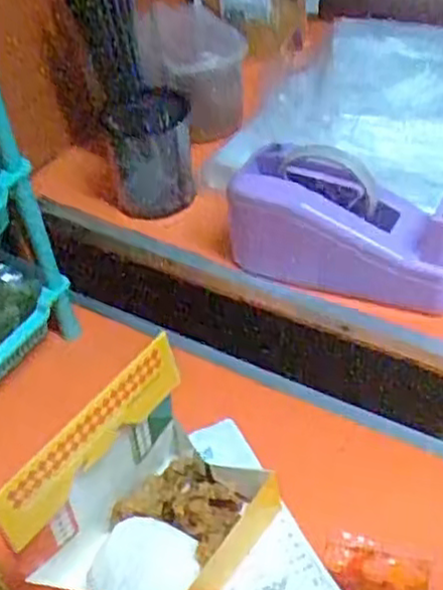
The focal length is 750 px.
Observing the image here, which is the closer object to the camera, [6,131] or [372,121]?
[6,131]

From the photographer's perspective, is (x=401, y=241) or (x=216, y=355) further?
(x=216, y=355)

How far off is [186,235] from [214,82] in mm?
200

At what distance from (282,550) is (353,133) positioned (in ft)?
1.194

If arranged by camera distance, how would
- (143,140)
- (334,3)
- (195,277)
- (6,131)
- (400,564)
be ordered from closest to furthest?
1. (400,564)
2. (6,131)
3. (195,277)
4. (143,140)
5. (334,3)

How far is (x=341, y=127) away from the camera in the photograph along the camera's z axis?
668 millimetres

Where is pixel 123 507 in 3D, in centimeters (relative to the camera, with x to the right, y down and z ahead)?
(-8.0, 17.3, 59.7)

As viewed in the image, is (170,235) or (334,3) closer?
(170,235)

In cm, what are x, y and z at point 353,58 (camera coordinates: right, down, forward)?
(12.2, -21.8, 72.0)

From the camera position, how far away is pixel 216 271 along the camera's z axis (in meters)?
0.689

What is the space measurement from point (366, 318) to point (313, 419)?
0.364 ft

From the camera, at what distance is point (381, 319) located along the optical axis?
0.628 m

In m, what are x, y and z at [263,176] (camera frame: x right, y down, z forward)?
(0.034, -0.097, 0.631)

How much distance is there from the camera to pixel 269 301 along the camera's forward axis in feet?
2.167

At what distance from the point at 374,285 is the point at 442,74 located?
0.886 ft

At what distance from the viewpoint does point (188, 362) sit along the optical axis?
2.413 ft

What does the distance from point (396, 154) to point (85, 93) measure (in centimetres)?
31.8

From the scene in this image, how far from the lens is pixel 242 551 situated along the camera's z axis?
58.7 cm

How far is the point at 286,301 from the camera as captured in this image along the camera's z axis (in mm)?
652

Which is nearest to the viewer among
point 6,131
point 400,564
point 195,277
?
point 400,564

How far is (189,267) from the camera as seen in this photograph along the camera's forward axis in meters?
0.701

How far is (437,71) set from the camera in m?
0.772

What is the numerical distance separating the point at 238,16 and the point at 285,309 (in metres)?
0.454
